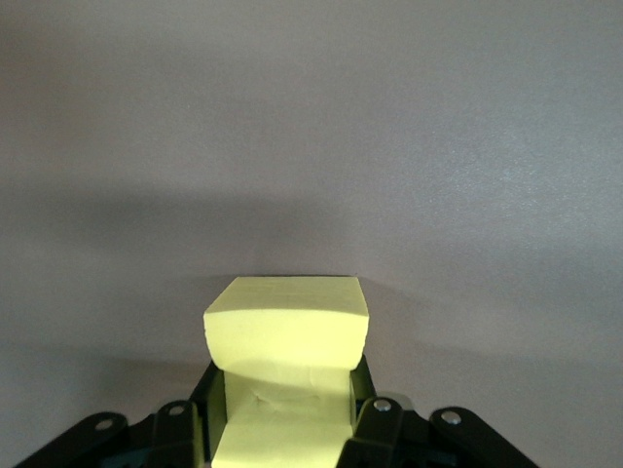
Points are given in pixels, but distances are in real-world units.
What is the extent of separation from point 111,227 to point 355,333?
5.99 inches

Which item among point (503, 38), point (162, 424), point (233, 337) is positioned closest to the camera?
point (162, 424)

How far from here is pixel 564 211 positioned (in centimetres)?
19.0

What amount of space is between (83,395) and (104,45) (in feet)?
0.648

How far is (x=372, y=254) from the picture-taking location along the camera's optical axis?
0.199 meters

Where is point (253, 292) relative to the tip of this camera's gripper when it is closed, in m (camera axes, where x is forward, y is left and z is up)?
(0.002, 0.016, 0.035)

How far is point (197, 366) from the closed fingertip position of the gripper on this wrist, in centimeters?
7.4

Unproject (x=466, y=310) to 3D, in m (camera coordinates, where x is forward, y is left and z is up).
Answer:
(0.198, -0.081, -0.040)

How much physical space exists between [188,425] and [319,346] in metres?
0.050

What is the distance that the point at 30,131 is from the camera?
207 millimetres

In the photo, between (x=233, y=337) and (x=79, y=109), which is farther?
(x=79, y=109)

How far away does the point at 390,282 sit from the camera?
7.87 inches

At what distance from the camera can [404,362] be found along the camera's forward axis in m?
0.203

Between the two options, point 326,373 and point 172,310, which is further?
point 172,310

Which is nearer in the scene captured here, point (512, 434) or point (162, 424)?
point (162, 424)

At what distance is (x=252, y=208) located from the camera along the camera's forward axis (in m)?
0.202

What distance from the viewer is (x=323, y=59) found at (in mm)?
192

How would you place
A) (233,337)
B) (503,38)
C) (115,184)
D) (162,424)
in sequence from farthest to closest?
(115,184), (503,38), (233,337), (162,424)

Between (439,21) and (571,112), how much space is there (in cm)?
8.0

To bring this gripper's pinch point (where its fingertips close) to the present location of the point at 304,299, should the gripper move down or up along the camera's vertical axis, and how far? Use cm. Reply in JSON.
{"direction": "up", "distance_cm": 3.4}

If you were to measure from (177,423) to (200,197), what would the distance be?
4.87 inches

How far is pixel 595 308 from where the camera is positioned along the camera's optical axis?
193 millimetres

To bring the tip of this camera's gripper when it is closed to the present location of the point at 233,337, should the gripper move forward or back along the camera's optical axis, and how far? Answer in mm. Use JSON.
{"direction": "back", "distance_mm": 26}

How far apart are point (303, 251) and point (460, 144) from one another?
0.321ft

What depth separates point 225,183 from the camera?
20.2 cm

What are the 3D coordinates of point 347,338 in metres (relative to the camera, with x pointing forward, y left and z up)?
(0.136, -0.012, -0.037)

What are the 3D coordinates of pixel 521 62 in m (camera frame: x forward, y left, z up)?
(0.185, -0.103, 0.086)
